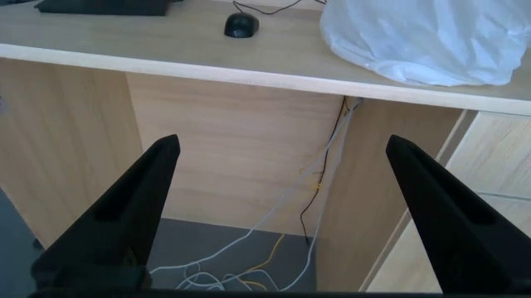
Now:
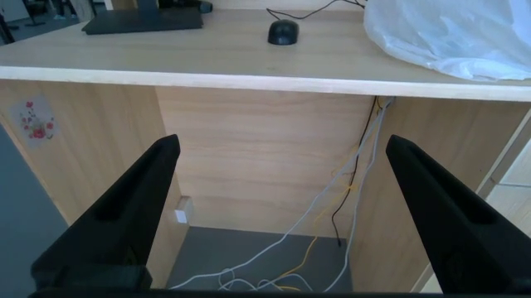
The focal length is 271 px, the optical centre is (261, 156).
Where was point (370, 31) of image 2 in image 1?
[323, 30]
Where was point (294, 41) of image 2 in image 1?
[251, 35]
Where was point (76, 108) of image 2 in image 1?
[30, 89]
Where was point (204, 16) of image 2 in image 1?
[172, 4]
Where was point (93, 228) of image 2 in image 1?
on the gripper
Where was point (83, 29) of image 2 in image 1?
[36, 6]
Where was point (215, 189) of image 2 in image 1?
[185, 182]
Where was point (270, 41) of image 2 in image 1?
[225, 33]
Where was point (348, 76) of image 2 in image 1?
[286, 71]
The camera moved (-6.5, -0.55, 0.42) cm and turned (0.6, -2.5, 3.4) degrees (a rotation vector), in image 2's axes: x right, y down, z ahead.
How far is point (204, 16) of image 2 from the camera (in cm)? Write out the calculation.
In image 1: (172, 4)
Lens distortion: small
Corrected for the turn = (172, 4) rotated by (-0.6, 2.5, -3.4) degrees = (177, 15)
Disparity in x = 177 − 204 = -27 px
Pixels from centre = 177 − 261 = -84 px
Depth = (focal length × move right − pixels from centre × move ahead) ÷ disparity = (271 × (-6.5) − (-84) × 0.42) ÷ (-27) = (-1761.5 − (-35.28)) ÷ (-27) = -1726.22 ÷ (-27) = 63.9 cm
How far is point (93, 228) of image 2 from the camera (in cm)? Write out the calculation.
In image 1: it moves with the camera, so can't triangulate
Depth by eye ≈ 7.5 cm
